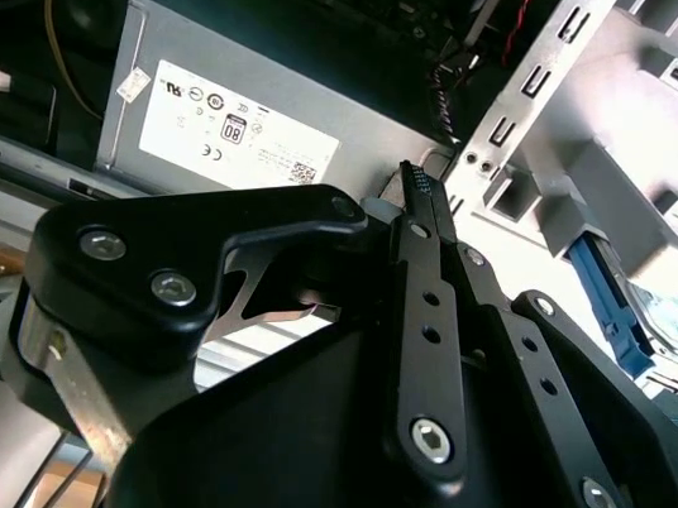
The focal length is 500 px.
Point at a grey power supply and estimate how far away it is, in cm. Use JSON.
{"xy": [246, 86], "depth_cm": 19.9}
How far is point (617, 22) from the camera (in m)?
0.318
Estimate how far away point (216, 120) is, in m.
0.207
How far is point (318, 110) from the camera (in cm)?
20.3
